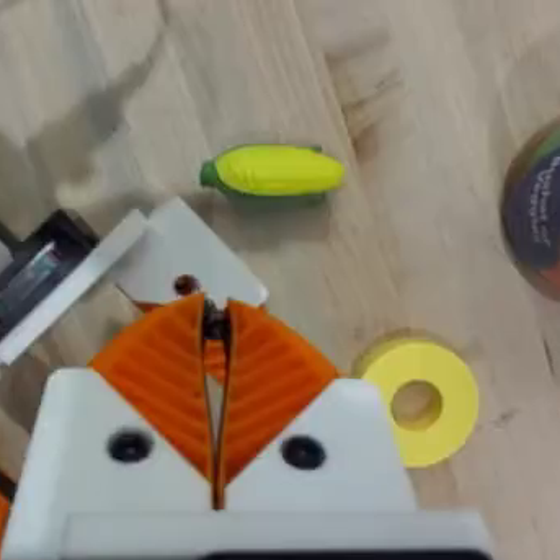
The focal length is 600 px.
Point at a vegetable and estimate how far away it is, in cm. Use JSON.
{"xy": [273, 172], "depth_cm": 36.6}
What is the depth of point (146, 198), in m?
0.395
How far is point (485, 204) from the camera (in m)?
0.409
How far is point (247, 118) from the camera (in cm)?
39.2
